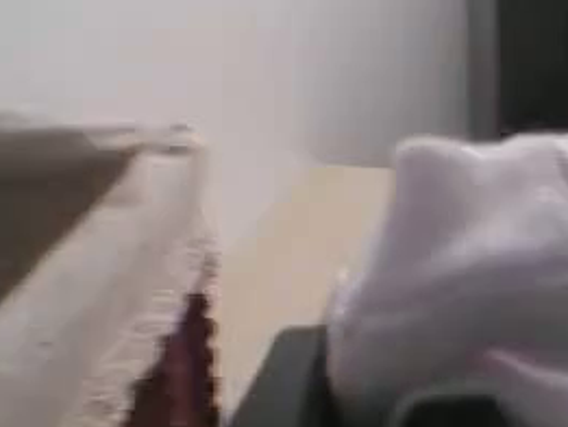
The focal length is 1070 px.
Input: What is the distance between the camera and the spot at x=314, y=131, in cm? Answer in a sentence.
Output: The depth of the spot at x=314, y=131 is 103.3 cm.
Input: What's the camera depth reading for the spot at x=53, y=275, in cm? Answer in a sentence.
Output: Along the camera's viewing axis, the spot at x=53, y=275 is 31.2 cm out.
Input: Which is more close to camera, the spot at x=1, y=64 or the spot at x=381, y=118? Answer in a sentence.
Output: Between the spot at x=1, y=64 and the spot at x=381, y=118, the one closer to the camera is the spot at x=1, y=64.
Input: What's the distance to the spot at x=362, y=66 from the camera position, in cm? Answer in a sentence.
Output: The spot at x=362, y=66 is at a depth of 112.7 cm.
Input: In the actual world, the spot at x=484, y=46 is how far from the spot at x=381, y=118, in cm? Answer in a sentence.
Output: Measured point to point, the spot at x=484, y=46 and the spot at x=381, y=118 are 36.7 cm apart.
Input: does the camera sit more than 63 cm from the spot at x=7, y=356
Write 1 for yes and 0 for no.
Output: 0
Input: I'd like the distance from the camera to the spot at x=484, y=46. (Unit: cm) Answer in a sentence.
Output: The distance between the camera and the spot at x=484, y=46 comes out to 149.9 cm.
